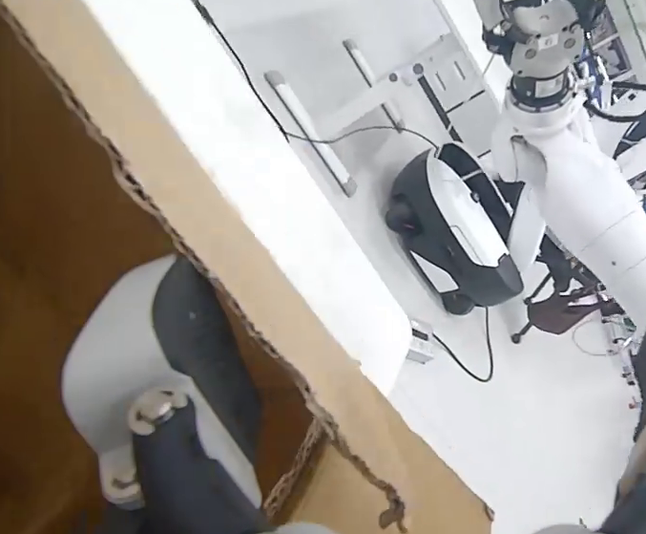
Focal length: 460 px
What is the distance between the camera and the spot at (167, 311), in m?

Somewhere near 0.103 meters.

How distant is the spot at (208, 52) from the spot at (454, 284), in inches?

They're about 60.8 inches apart.

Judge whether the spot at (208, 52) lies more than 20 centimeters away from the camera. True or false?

true

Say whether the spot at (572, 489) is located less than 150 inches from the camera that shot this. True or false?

true

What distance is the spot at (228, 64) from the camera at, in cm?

About 51.9 centimeters.

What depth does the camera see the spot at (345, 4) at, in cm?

234.9 centimeters from the camera.

